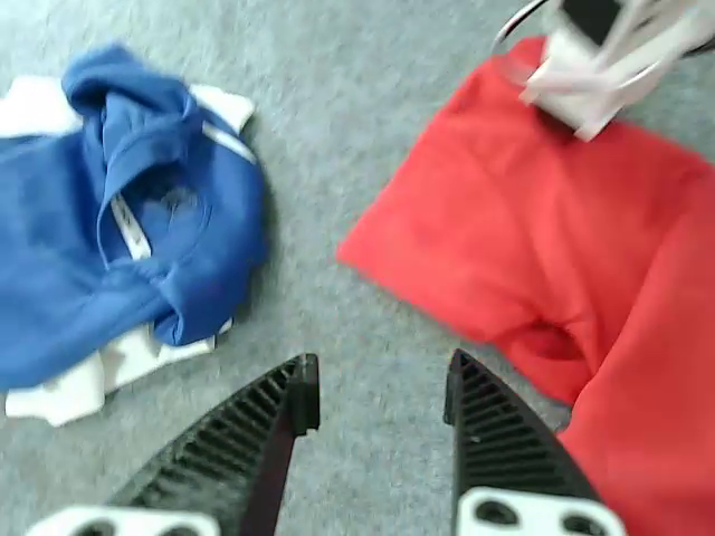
camera range gap the point at [289, 183] over the point at [387, 494]:
2.1in
camera-to-point at [341, 411] distance:
11.5in
the white shirt at [50, 396] camera depth:
12.4in
distance camera to the point at [75, 29]:
15.6in
the point at [381, 342] depth from viewpoint:
11.7in
